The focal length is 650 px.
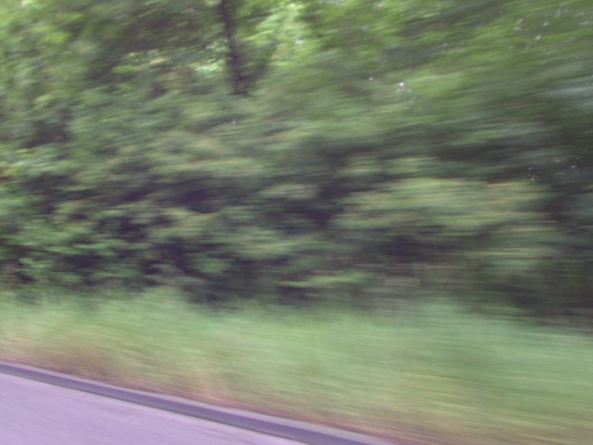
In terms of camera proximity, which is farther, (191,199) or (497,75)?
(191,199)

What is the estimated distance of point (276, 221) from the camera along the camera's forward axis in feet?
26.9

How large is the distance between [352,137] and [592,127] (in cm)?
244

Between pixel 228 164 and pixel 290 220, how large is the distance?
160 cm

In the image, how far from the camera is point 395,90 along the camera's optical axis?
24.8 ft

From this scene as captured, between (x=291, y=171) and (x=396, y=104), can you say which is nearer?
(x=396, y=104)

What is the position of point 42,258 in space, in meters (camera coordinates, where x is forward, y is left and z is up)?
(9.49, 3.84, -0.52)

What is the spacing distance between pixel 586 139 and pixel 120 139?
572 centimetres

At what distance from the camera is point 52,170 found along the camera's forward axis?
9453 mm

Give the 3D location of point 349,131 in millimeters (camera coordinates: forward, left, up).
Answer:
(7462, -573, 989)

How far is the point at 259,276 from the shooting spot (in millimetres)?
8262

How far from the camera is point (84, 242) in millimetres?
9075

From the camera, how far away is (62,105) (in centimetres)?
1069

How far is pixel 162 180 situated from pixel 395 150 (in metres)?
3.53

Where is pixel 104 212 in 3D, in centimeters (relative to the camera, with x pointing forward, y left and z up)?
(871, 264, 13)

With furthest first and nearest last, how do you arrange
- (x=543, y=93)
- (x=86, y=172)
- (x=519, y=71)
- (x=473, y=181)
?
(x=86, y=172) > (x=519, y=71) > (x=543, y=93) > (x=473, y=181)

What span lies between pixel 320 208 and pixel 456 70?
8.13 ft

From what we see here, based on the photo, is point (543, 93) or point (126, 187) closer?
point (543, 93)

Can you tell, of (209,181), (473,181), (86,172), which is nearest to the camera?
(473,181)

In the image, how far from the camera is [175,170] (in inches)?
348

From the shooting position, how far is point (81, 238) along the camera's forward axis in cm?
890

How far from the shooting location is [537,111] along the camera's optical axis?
6.20m

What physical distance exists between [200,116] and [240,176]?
35.1 inches
